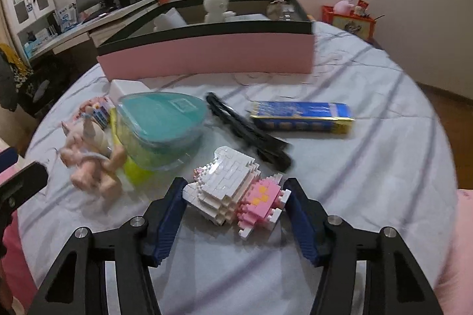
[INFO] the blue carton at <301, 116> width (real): 2.3 cm
